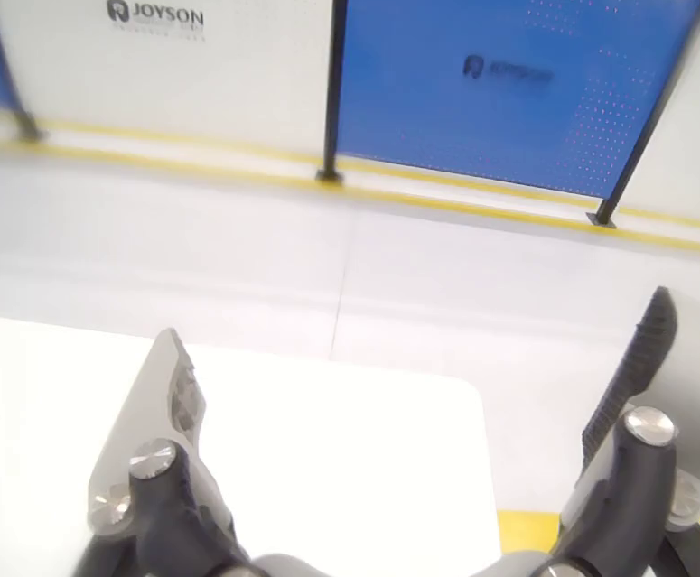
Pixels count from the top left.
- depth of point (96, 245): 1.66 meters.
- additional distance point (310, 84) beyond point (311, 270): 0.34 meters.
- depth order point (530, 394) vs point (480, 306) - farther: Point (480, 306).
